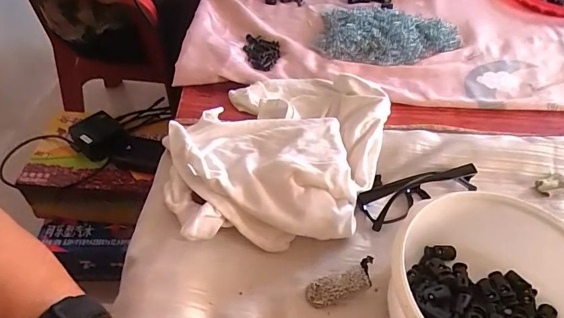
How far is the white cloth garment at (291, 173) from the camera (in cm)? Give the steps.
Endpoints: (163, 140), (383, 139)
True span ≈ 24.7 cm
Span in pixels = √((383 − 163)² + (140 − 139)²) = 220 px
Focal length ≈ 400 px
Distance from the camera = focal length × true span / span in pixels = 400 × 24.7 / 220 = 44.9 cm
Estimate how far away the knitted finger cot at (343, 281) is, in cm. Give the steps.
Endpoints: (305, 293), (373, 262)
True span ≈ 6.5 cm
Span in pixels = √((373 − 305)² + (293 − 262)²) = 75 px
Distance from the camera = focal length × true span / span in pixels = 400 × 6.5 / 75 = 34.7 cm
